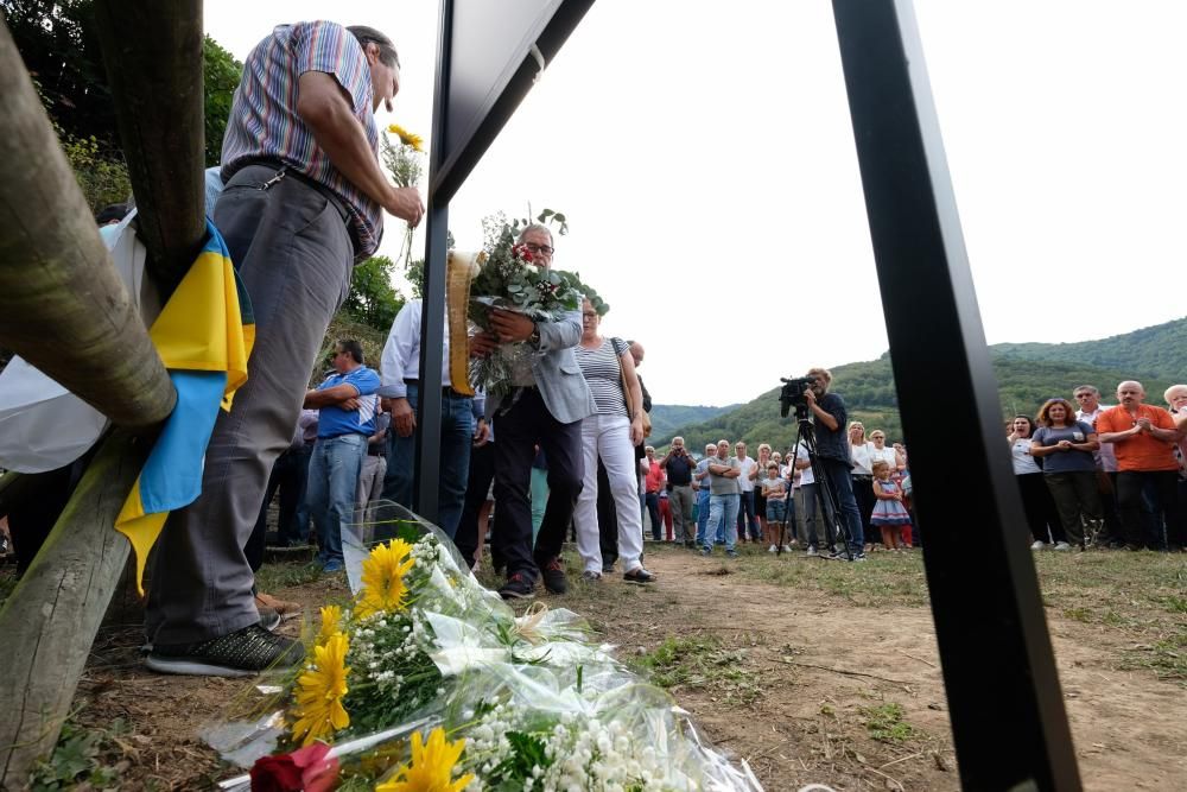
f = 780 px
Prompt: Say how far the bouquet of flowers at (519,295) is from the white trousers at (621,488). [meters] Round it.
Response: That's roughly 1.28 meters.

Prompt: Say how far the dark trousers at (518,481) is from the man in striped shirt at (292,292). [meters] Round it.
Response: That's roughly 1.46 meters.

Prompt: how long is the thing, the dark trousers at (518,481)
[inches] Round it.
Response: Looks like 32 inches.

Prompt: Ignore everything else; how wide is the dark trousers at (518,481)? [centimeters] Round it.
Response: I'd say 36 centimeters.

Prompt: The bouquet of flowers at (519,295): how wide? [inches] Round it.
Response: Roughly 18 inches.

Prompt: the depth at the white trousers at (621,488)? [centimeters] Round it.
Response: The depth is 405 centimeters.

